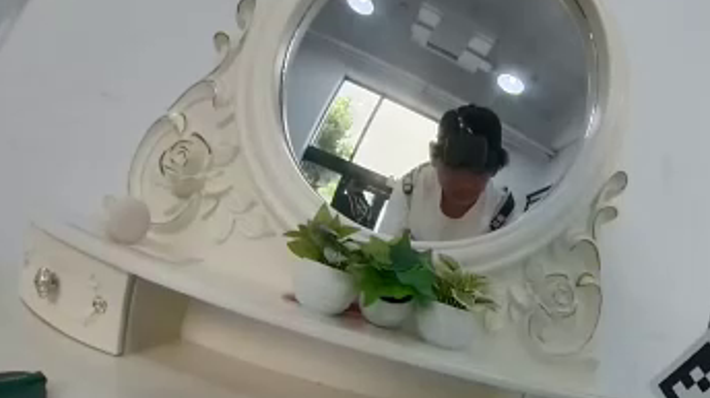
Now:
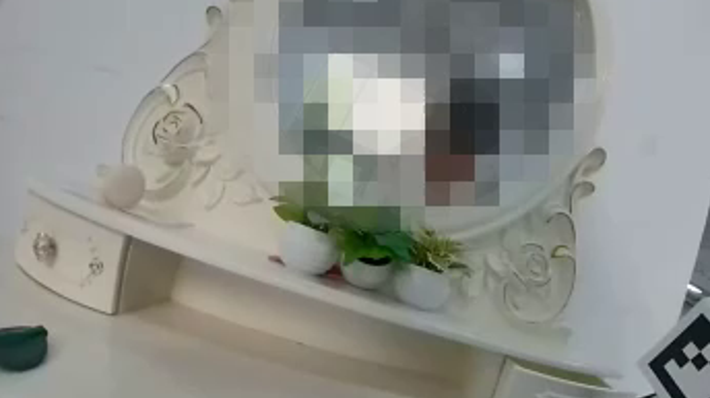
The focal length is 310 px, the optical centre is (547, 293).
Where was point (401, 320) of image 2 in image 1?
[424, 362]
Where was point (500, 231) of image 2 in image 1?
[523, 262]
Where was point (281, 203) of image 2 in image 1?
[295, 238]
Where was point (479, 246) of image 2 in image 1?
[503, 278]
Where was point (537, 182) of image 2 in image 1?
[559, 209]
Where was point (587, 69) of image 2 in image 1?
[602, 90]
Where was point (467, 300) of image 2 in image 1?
[491, 335]
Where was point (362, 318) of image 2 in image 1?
[382, 357]
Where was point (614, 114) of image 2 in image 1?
[631, 136]
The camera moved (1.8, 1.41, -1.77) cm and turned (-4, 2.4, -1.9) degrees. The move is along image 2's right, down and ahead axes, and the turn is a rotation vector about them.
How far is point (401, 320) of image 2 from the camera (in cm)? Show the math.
Match in image 1: (424, 362)
Lens distortion: too large to triangulate
Depth ~ 27.2 cm
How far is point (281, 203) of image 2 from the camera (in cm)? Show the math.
Match in image 1: (295, 238)
Lens distortion: too large to triangulate
Depth ~ 24.8 cm
